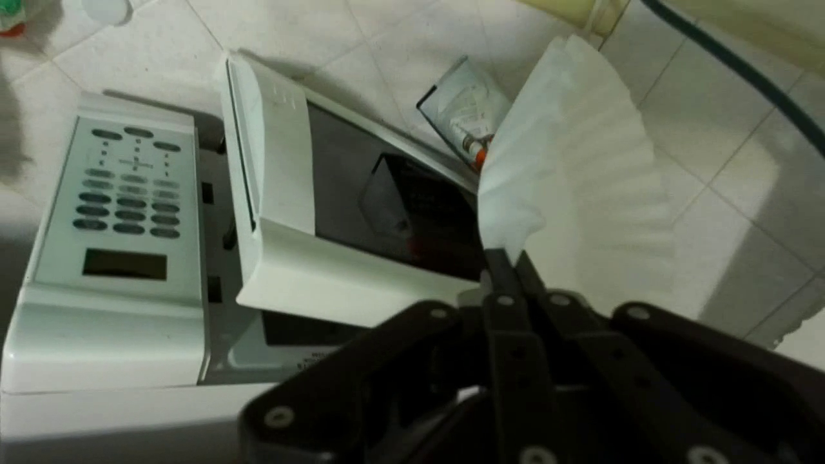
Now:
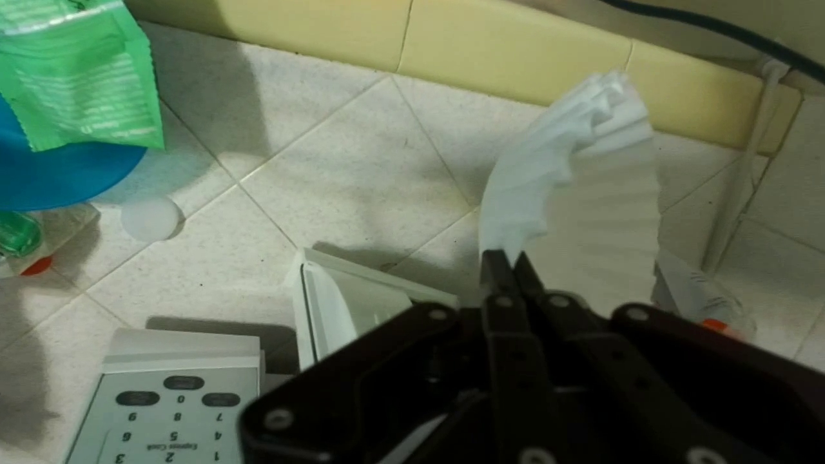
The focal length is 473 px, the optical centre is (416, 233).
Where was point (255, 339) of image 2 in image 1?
[190, 118]
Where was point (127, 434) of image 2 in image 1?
[104, 152]
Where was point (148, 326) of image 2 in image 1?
[105, 95]
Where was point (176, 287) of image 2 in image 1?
[126, 67]
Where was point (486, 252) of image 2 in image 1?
on the gripper
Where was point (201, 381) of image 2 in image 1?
[151, 134]
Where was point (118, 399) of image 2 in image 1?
[93, 132]
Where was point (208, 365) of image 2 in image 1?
[156, 125]
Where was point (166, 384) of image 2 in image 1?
[126, 131]
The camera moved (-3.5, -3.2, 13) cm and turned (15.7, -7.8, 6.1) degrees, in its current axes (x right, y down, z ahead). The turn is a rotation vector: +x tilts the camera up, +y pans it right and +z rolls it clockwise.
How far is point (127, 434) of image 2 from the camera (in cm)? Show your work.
In image 1: (104, 152)
Lens distortion: small
Without the rotation = (104, 152) rotated by (-15.7, 7.8, -6.1) degrees = (190, 312)
Parallax in y = 312 - 434 = -122 px
Pixels from centre = 312 - 233 = 79 px
Depth = (focal length * move down - pixels from centre * move ahead) / parallax = (473 * (-3.2) - 79 * 13) / (-122) = (-1513.6 - 1027) / (-122) = -2540.6 / (-122) = 20.8 cm
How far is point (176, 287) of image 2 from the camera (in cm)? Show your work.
In image 1: (126, 67)
Lens distortion: small
Without the rotation = (126, 67) rotated by (-15.7, 7.8, -6.1) degrees = (211, 234)
Parallax in y = 234 - 287 = -53 px
Pixels from centre = 234 - 233 = 1 px
Depth = (focal length * move down - pixels from centre * move ahead) / parallax = (473 * (-3.2) - 1 * 13) / (-53) = (-1513.6 - 13) / (-53) = -1526.6 / (-53) = 28.8 cm
